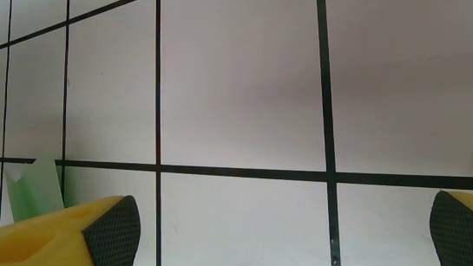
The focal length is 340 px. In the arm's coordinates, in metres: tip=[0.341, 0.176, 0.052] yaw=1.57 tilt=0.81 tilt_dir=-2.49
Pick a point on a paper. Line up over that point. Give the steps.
Paper: at (37, 186)
Spot straight below the gripper: (344, 191)
Offset right in the image ≈ -0.236 m
Offset up in the image ≈ -0.013 m
Image right, in the arm's axes = (cos(yaw), sin(yaw)) = (cos(1.57), sin(1.57)) = (0.001, 1.000)
Image up, in the arm's axes = (-sin(yaw), cos(yaw)) = (-1.000, 0.001)
Move = offset right × image right + offset up × image up = -0.236 × (0.001, 1.000) + (-0.013) × (-1.000, 0.001) = (0.013, -0.236) m
New position = tip + move = (0.341, 0.176) + (0.013, -0.236) = (0.354, -0.060) m
Length of the move = √(0.013² + (-0.236)²) = 0.236 m
Lined up already (within 0.02 m)? 0.236 ≥ 0.02, so no
